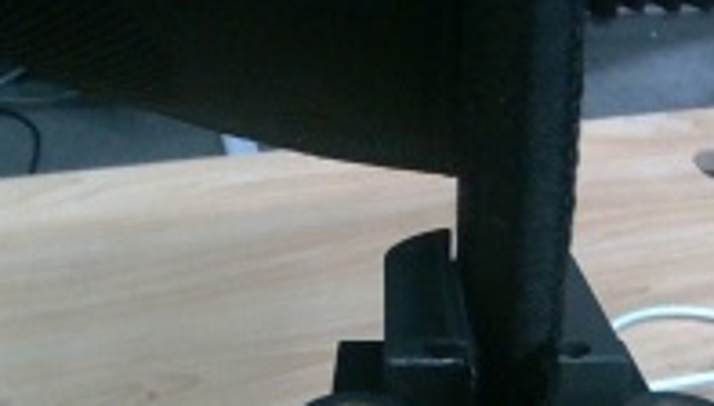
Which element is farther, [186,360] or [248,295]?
[248,295]

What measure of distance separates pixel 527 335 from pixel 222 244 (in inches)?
14.85

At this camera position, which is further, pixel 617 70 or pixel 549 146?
pixel 617 70

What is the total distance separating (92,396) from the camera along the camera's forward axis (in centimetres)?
34.4

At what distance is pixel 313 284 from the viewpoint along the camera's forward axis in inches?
16.34

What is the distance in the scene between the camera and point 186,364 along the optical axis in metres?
0.363

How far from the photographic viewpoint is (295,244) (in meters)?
0.444

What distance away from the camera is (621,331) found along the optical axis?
397 millimetres

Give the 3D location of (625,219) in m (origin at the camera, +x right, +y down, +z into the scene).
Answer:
(0.169, 0.010, 0.487)

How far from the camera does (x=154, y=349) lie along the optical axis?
36.9 cm

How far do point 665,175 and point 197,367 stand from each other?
1.141 feet

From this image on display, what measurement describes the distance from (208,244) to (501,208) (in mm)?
380

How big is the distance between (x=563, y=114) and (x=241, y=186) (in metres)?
0.432

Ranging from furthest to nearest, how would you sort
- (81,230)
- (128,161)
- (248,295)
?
1. (128,161)
2. (81,230)
3. (248,295)

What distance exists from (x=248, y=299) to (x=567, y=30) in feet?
1.148

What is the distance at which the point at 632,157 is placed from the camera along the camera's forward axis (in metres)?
0.552

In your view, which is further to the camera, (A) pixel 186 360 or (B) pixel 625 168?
(B) pixel 625 168

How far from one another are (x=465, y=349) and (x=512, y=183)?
0.019 meters

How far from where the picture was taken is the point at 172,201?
18.64 inches

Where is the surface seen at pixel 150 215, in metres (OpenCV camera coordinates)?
(-0.118, 0.008, 0.460)

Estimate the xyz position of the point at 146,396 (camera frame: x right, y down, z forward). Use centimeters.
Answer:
(-9.2, 8.6, 34.5)

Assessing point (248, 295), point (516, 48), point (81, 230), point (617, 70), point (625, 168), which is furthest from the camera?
point (617, 70)

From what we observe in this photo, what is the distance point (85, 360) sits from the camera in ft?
1.187
